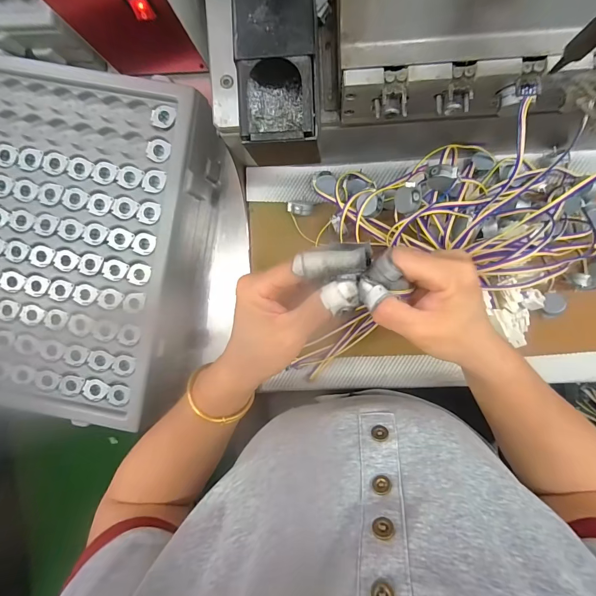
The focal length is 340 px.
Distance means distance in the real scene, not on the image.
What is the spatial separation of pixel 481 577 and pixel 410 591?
3.6 cm

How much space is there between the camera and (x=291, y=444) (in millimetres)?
247

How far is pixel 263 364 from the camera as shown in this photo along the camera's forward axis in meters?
0.240

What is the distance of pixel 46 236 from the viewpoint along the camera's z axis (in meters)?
0.414

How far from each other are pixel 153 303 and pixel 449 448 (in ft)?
1.086

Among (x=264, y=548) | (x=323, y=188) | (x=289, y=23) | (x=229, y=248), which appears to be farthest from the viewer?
(x=229, y=248)

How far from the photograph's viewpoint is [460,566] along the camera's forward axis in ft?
0.572

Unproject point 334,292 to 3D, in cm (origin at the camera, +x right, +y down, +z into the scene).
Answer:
(2.4, -0.4, 21.9)

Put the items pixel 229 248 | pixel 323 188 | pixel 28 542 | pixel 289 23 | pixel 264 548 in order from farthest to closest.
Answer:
pixel 28 542
pixel 229 248
pixel 323 188
pixel 289 23
pixel 264 548

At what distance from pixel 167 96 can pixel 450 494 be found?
1.479ft

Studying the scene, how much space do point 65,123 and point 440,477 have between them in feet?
1.713

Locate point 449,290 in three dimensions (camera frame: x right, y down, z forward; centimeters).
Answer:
(9.5, -0.5, 20.9)

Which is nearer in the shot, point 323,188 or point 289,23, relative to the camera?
point 289,23

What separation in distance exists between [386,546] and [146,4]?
0.484 m

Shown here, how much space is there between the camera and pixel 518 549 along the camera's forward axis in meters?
0.182

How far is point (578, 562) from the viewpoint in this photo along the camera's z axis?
176 mm

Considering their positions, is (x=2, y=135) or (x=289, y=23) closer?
(x=289, y=23)

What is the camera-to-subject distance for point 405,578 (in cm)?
17.2

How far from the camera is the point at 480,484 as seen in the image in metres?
0.208

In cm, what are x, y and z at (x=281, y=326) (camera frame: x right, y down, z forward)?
(-1.0, 1.9, 22.9)

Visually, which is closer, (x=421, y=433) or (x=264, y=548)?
(x=264, y=548)

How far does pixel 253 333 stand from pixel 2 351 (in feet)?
1.236

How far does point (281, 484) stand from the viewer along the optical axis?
223 mm
